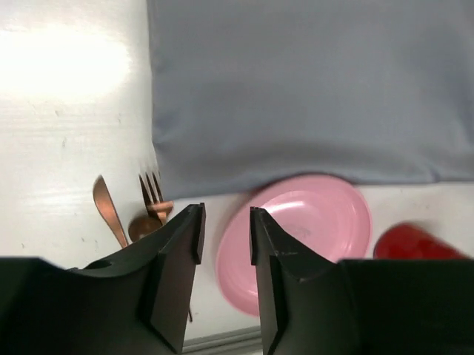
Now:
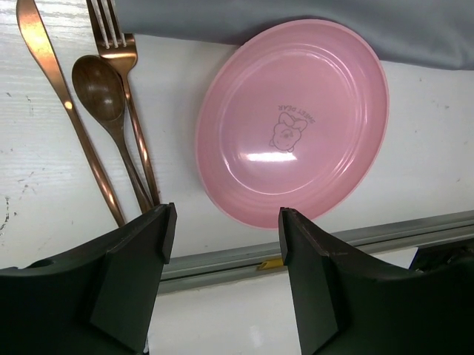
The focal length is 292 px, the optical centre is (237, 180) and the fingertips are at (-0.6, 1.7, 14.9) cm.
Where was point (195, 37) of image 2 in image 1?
[218, 194]
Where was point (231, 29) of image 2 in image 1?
[244, 187]
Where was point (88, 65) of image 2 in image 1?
[140, 222]
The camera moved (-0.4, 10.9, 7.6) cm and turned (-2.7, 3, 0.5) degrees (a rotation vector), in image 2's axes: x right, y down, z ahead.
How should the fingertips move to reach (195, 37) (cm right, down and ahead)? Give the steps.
Same point in image 1: (218, 194)
Lens distortion: small
Without the rotation = (218, 194) rotated by (2.7, -3, -0.5) degrees = (203, 180)
Shift in y = 180 - 37 = 143 px
Pixels from centre = 180 - 180 = 0 px
Depth = (focal length · move down - pixels from centre · move ahead) / shift = (292 · 10.9 - 0 · 7.6) / 143 = (3182.8 - 0) / 143 = 3182.8 / 143 = 22.3 cm
Right of the camera = (x - centre x) · depth / focal length = (195 - 237) · 22.3 / 292 = -3.2 cm
Down from the camera = (y - centre y) · depth / focal length = (37 - 180) · 22.3 / 292 = -10.9 cm
Offset = (right, down, depth) - fingertips = (-3.2, -10.9, 22.3) - (-0.6, 1.7, 14.9) = (-2.6, -12.6, 7.4) cm
If I closed now, would that point be between the fingertips? no
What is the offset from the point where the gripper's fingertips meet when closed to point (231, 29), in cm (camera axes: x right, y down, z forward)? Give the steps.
Same point in image 1: (244, 187)
Lens distortion: small
Without the rotation = (244, 187) rotated by (2.7, -3, -0.5) degrees = (229, 173)
Shift in y = 173 - 29 = 144 px
Pixels from centre = 173 - 180 = -7 px
Depth = (focal length · move down - pixels from centre · move ahead) / shift = (292 · 10.9 - (-7) · 7.6) / 144 = (3182.8 - (-53.2)) / 144 = 3236 / 144 = 22.5 cm
Right of the camera = (x - centre x) · depth / focal length = (231 - 237) · 22.5 / 292 = -0.5 cm
Down from the camera = (y - centre y) · depth / focal length = (29 - 180) · 22.5 / 292 = -11.6 cm
Offset = (right, down, depth) - fingertips = (-0.5, -11.6, 22.5) - (-0.6, 1.7, 14.9) = (0.1, -13.3, 7.6) cm
If I closed now, would that point be between the fingertips? no
